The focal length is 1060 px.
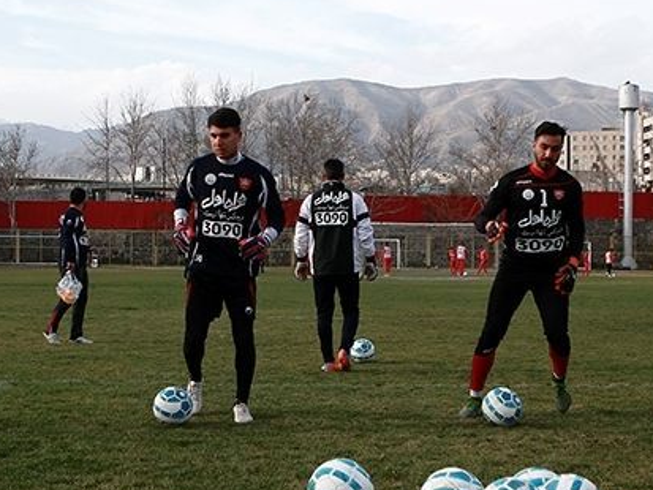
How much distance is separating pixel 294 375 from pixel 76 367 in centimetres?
233

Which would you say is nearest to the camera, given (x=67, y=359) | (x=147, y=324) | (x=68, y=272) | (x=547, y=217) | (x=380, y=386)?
(x=547, y=217)

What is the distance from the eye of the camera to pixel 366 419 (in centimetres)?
770

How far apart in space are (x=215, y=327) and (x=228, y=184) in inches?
345

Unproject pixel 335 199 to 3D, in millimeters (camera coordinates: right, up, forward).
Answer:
(100, 475, 11169)

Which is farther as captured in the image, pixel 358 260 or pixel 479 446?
pixel 358 260

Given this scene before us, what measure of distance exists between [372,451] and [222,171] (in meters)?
2.40

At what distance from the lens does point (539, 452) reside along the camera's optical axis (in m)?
6.46

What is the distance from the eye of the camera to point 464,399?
29.0ft

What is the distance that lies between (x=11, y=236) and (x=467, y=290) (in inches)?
1699

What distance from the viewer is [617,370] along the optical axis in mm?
10831

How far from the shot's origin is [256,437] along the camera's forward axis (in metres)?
6.99

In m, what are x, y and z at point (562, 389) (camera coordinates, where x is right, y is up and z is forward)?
(1.79, -1.10, 8.04)

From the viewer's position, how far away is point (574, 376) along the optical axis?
10300 millimetres

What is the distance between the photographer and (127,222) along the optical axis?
226ft

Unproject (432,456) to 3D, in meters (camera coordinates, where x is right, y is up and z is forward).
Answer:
(0.64, -1.27, 6.39)

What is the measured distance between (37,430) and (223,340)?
707cm

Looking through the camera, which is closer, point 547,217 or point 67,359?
point 547,217

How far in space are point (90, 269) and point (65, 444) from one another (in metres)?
51.5

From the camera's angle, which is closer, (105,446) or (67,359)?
(105,446)

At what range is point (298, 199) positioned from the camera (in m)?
75.9

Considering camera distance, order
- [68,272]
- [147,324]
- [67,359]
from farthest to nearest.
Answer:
[147,324] → [68,272] → [67,359]

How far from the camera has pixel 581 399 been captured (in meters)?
8.80
